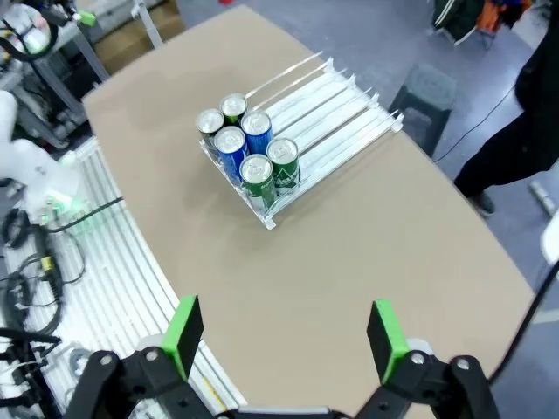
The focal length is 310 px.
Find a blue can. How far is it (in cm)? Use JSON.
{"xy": [255, 122], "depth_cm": 51.5}
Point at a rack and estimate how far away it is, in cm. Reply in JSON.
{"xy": [333, 118], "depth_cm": 66.9}
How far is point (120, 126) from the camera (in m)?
0.719
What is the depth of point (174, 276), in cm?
58.3
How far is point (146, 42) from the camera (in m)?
1.645
